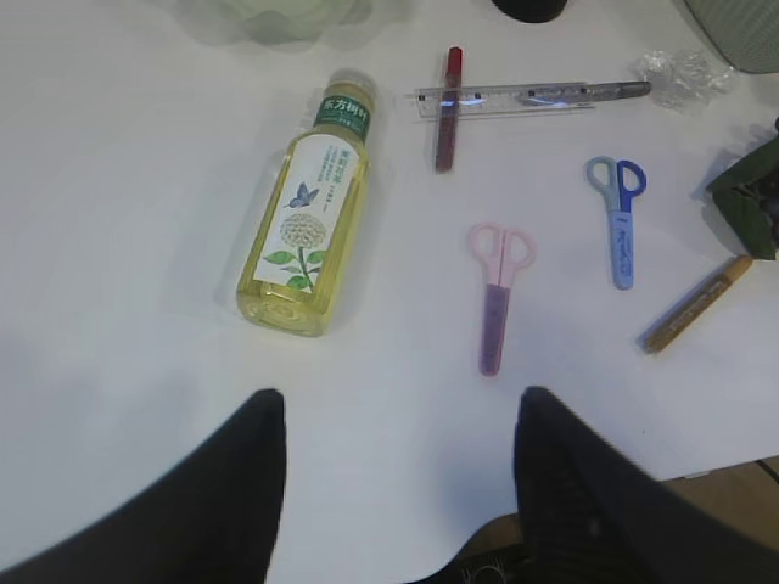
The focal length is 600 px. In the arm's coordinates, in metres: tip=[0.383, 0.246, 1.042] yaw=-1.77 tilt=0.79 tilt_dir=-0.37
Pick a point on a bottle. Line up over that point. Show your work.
Bottle: pixel (310, 219)
Where the gripper would land: (314, 498)
Gap right in the image ~ -0.017 m
Gap up in the image ~ 0.165 m
Image right, in the arm's axes = (cos(yaw), sin(yaw)) = (cos(-1.77), sin(-1.77)) = (-0.198, -0.980)
Image up, in the arm's axes = (-sin(yaw), cos(yaw)) = (0.980, -0.198)
Move = gap right * image right + gap up * image up = -0.017 * (-0.198, -0.980) + 0.165 * (0.980, -0.198) = (0.165, -0.016) m
New position = tip + move = (0.383, 0.246) + (0.165, -0.016) = (0.548, 0.230) m
Distance to move = sqrt(0.165**2 + (-0.016)**2) = 0.166 m
Lined up before moving (within 0.02 m)? 0.166 >= 0.02, so no
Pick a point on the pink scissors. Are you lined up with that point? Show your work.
Pink scissors: pixel (498, 293)
Where the gripper would land: (314, 498)
Gap right in the image ~ 0.128 m
Gap up in the image ~ 0.146 m
Image right, in the arm's axes = (cos(yaw), sin(yaw)) = (cos(-1.77), sin(-1.77)) = (-0.198, -0.980)
Image up, in the arm's axes = (-sin(yaw), cos(yaw)) = (0.980, -0.198)
Move = gap right * image right + gap up * image up = 0.128 * (-0.198, -0.980) + 0.146 * (0.980, -0.198) = (0.118, -0.154) m
New position = tip + move = (0.383, 0.246) + (0.118, -0.154) = (0.501, 0.092) m
Distance to move = sqrt(0.118**2 + (-0.154)**2) = 0.194 m
Lined up (within 0.02 m)? 0.194 >= 0.02, so no
